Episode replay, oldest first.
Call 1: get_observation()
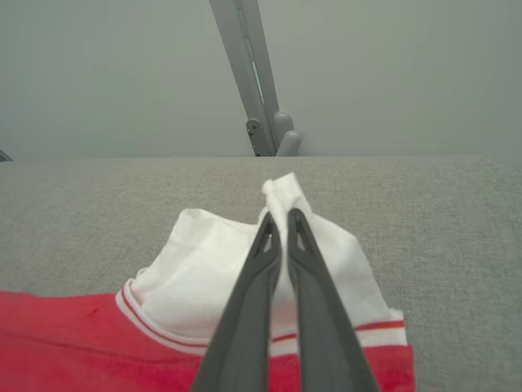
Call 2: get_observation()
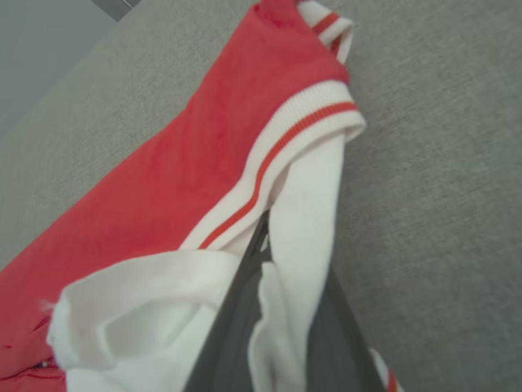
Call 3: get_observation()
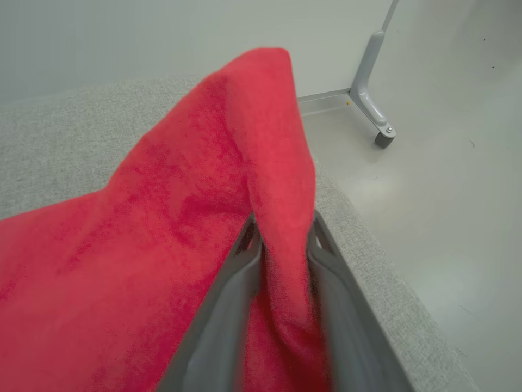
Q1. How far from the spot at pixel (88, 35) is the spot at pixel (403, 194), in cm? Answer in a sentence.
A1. The spot at pixel (403, 194) and the spot at pixel (88, 35) sit about 67.5 cm from each other.

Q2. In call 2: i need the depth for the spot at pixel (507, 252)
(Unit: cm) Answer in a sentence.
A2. From where the picture was taken, the spot at pixel (507, 252) is about 7.5 cm away.

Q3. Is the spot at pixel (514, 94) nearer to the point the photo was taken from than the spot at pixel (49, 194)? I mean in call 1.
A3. no

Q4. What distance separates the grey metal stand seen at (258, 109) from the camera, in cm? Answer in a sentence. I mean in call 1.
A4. The z-distance from the camera to the grey metal stand seen at (258, 109) is 56.5 cm.

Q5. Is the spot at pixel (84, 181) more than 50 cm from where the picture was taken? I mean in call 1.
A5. no

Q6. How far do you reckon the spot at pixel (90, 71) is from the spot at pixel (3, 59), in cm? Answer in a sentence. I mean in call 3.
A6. The spot at pixel (90, 71) and the spot at pixel (3, 59) sit about 12.2 cm from each other.

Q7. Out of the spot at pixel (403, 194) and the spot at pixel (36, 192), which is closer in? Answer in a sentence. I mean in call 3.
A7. Of the spot at pixel (36, 192) and the spot at pixel (403, 194), the one nearer the lens is the spot at pixel (36, 192).

